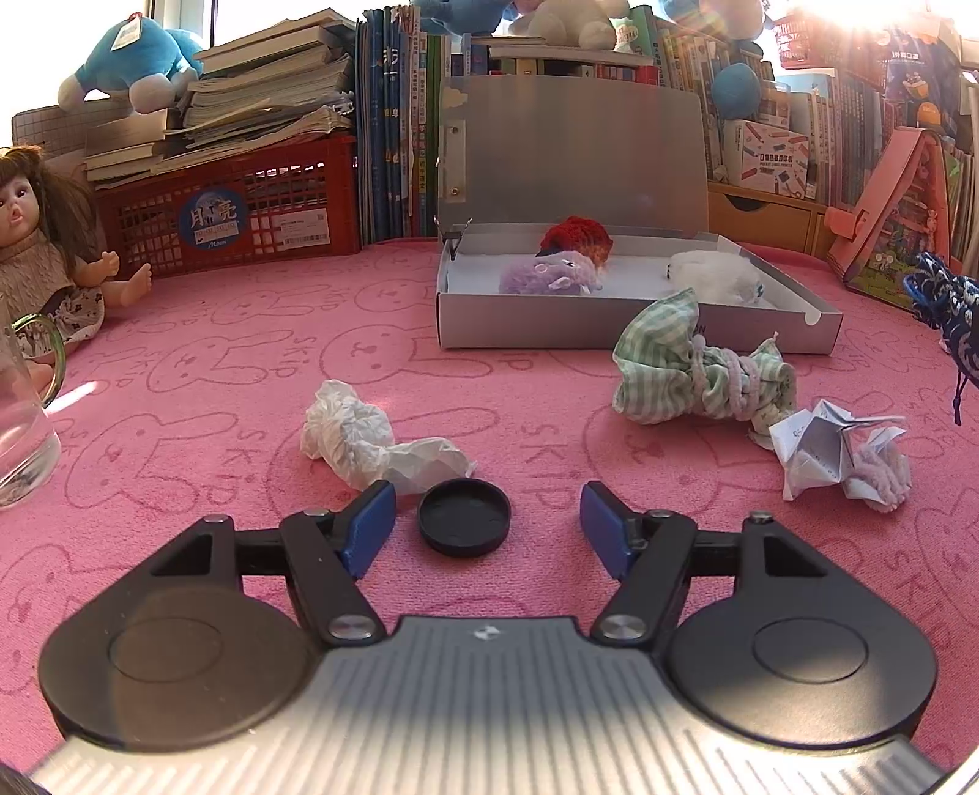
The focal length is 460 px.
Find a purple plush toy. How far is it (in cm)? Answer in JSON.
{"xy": [566, 271], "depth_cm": 30.6}
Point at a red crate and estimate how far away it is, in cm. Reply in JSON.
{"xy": [276, 202], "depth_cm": 46.3}
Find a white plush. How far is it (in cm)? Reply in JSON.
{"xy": [566, 23], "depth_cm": 44.9}
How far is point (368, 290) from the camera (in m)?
0.38
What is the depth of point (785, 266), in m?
0.50
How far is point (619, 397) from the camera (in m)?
0.19
